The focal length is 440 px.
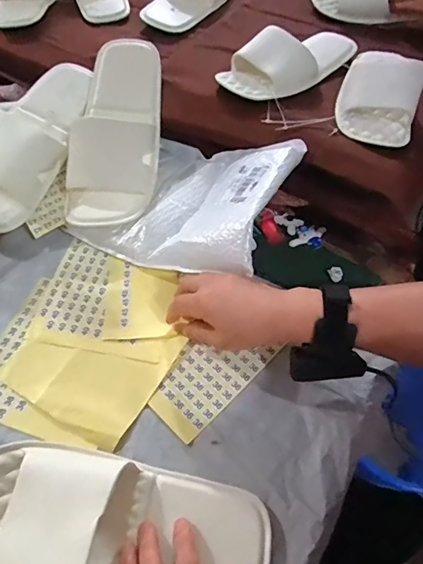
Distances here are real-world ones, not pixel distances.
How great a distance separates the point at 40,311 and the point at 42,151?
0.205 m

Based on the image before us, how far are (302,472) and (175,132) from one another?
0.459 meters

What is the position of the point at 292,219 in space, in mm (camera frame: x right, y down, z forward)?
(111, -87, 600)

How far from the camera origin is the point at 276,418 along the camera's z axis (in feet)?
1.488

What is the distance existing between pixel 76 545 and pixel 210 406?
0.171 metres

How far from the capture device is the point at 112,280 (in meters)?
0.541

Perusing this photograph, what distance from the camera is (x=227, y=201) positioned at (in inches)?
19.75

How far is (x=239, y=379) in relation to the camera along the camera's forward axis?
0.471m

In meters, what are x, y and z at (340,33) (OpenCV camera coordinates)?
(0.204, -0.392, 0.677)

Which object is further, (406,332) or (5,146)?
(5,146)

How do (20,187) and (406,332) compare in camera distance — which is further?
(20,187)

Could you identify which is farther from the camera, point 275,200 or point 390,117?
point 275,200

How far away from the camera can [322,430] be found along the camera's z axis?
44.2 centimetres

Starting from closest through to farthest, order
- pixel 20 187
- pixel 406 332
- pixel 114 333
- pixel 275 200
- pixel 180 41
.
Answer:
pixel 406 332
pixel 114 333
pixel 20 187
pixel 275 200
pixel 180 41

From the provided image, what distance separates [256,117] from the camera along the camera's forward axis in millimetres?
564

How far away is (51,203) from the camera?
57.6cm

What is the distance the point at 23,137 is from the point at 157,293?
0.848 feet

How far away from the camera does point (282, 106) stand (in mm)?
573

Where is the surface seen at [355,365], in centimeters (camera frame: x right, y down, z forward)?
(14.0, 8.1, 43.0)

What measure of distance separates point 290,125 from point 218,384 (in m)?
0.331

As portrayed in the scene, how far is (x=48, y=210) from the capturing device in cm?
57.2

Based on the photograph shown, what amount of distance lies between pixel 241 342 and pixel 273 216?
24.7cm

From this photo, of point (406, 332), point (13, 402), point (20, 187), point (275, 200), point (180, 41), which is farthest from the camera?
point (180, 41)
